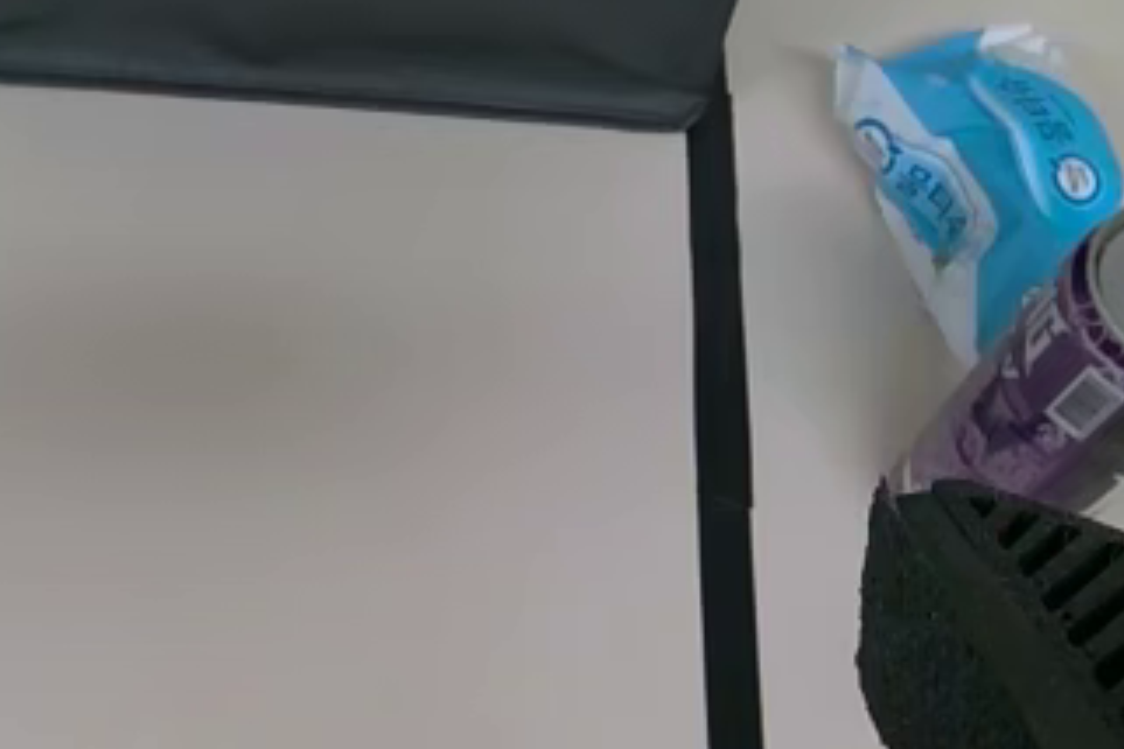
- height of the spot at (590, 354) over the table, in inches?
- 0.0 inches
